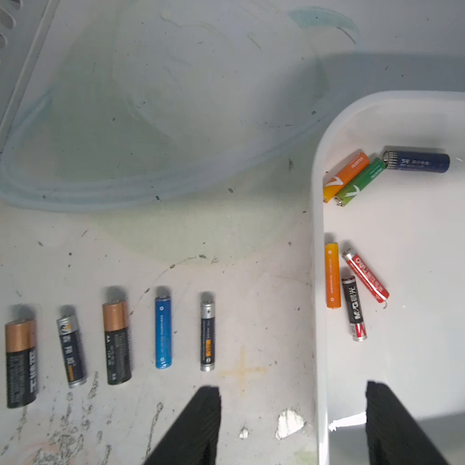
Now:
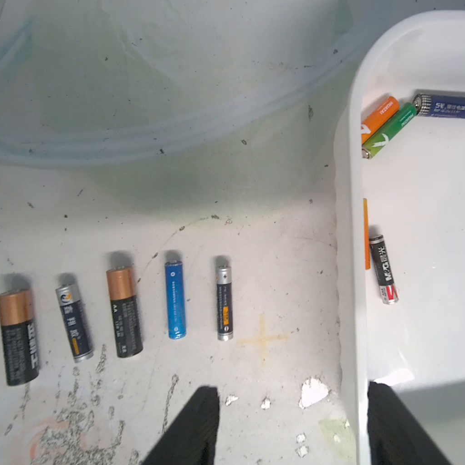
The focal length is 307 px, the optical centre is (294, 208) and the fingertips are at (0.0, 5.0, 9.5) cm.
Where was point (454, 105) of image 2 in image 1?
[418, 161]
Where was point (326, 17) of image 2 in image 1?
[305, 83]
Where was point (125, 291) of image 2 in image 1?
[118, 323]
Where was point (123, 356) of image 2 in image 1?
[113, 384]
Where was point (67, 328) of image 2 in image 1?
[64, 356]
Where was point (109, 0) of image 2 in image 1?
[119, 70]
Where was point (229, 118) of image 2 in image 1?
[218, 169]
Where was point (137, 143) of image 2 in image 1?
[136, 190]
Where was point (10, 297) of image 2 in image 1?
[16, 326]
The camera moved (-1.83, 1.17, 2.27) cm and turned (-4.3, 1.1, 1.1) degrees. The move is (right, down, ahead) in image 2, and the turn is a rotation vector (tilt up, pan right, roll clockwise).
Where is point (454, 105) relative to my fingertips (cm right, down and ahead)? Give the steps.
Same point in image 1: (418, 161)
Lens distortion: small
Corrected for the turn = (418, 161) rotated by (4.3, -1.1, -1.1) degrees = (412, 135)
Parallax in x = 412 - 454 = -42 px
Pixels from centre = 412 - 294 = 118 px
Depth = (focal length × move right - pixels from centre × move ahead) / parallax = (307 × (-1.83) - 118 × 2.27) / (-42) = (-561.81 - 267.86) / (-42) = -829.67 / (-42) = 19.8 cm
Right of the camera ≈ 10.3 cm
Down from the camera ≈ -6.2 cm
From the fingertips = (right, down, depth) - fingertips = (10.3, -6.2, 19.8) - (0.0, 5.0, 9.5) = (10.3, -11.2, 10.3) cm
Would closing now pinch that exact spot? no
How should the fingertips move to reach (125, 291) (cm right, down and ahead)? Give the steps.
Same point in image 1: (118, 323)
Lens distortion: small, but non-square pixels can throw off triangulation
Estimated depth ≈ 17.7 cm
Right of the camera ≈ -9.8 cm
Down from the camera ≈ 4.5 cm
From the fingertips = (right, down, depth) - fingertips = (-9.8, 4.5, 17.7) - (0.0, 5.0, 9.5) = (-9.8, -0.5, 8.2) cm
Would closing now pinch that exact spot? no
